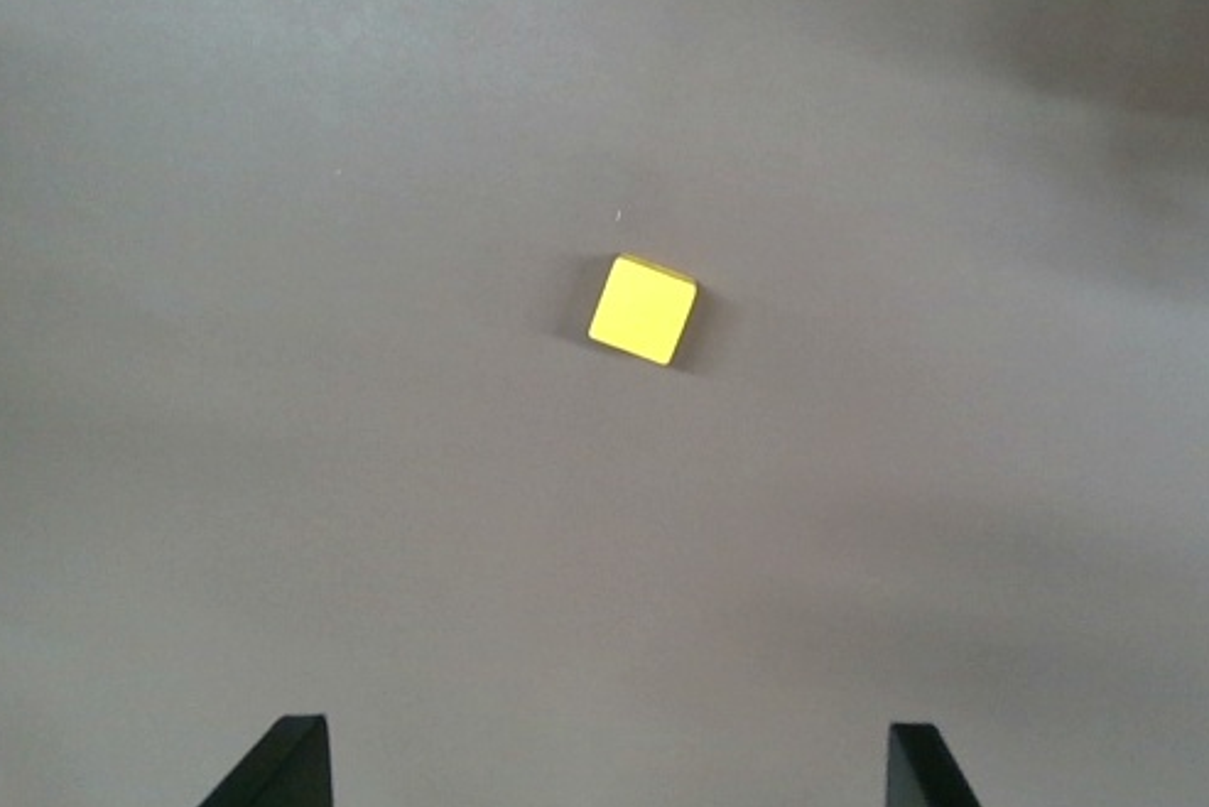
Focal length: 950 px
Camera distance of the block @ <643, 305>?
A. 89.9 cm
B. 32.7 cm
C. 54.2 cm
C
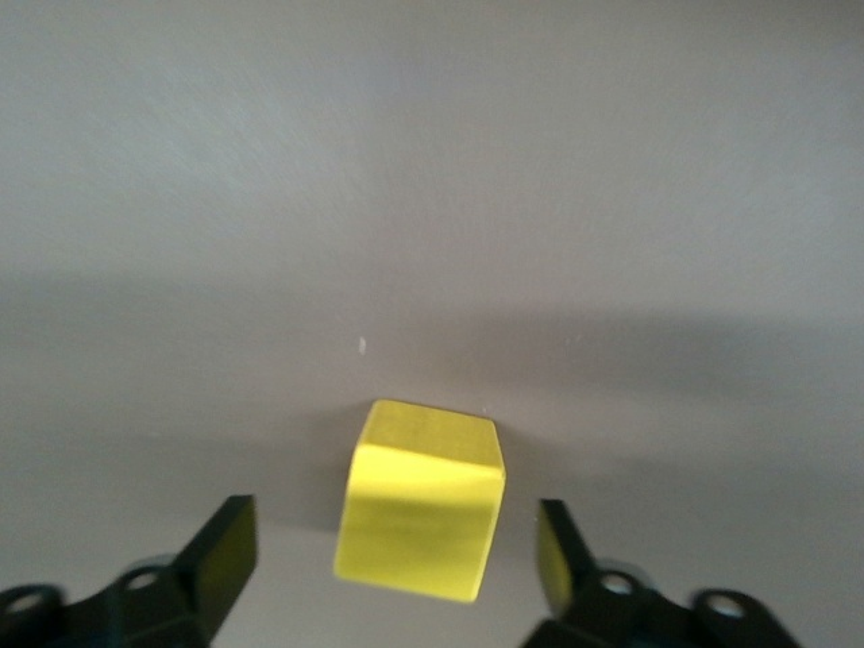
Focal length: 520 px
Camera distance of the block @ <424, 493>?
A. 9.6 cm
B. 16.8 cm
B
